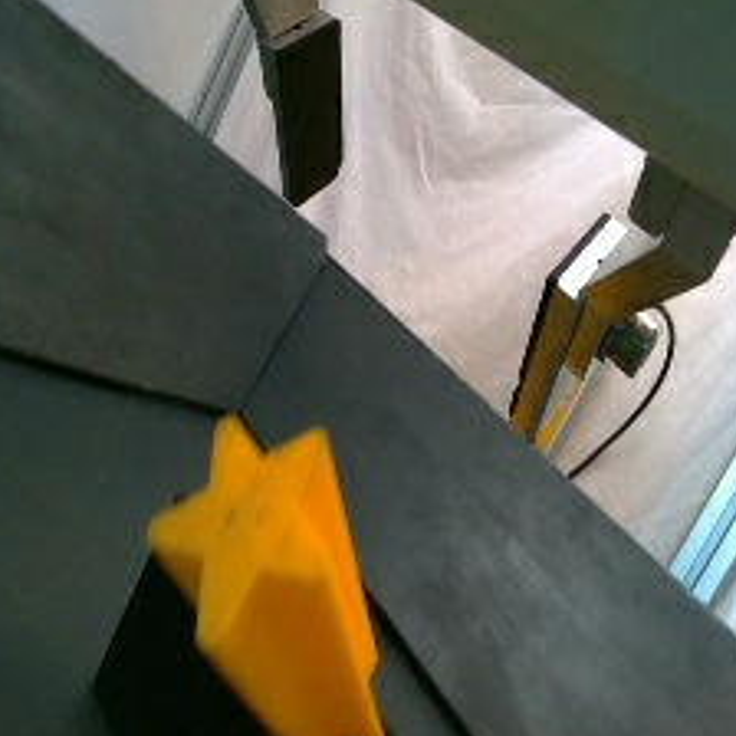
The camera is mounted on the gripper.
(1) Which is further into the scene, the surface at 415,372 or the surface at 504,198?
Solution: The surface at 504,198
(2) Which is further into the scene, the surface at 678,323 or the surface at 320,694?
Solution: The surface at 678,323
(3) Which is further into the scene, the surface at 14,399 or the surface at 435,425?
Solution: The surface at 435,425
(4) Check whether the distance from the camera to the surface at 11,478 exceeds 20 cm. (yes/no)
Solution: Yes
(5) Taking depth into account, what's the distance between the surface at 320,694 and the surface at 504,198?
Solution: About 59.1 cm
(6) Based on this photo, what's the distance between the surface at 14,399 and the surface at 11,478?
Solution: About 6.7 cm
